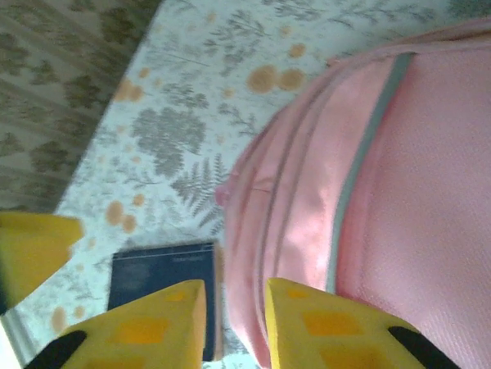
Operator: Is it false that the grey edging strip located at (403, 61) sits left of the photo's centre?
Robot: yes
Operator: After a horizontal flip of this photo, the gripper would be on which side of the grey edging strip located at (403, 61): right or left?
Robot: right
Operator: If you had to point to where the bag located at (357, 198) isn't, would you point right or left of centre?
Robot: left
